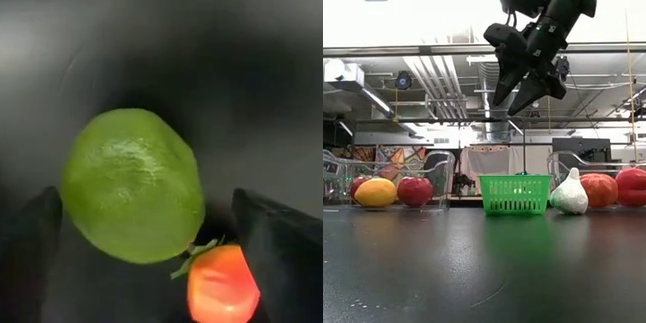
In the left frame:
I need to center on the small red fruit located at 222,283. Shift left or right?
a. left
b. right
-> b.
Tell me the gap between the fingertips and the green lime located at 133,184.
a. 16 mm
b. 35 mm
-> a.
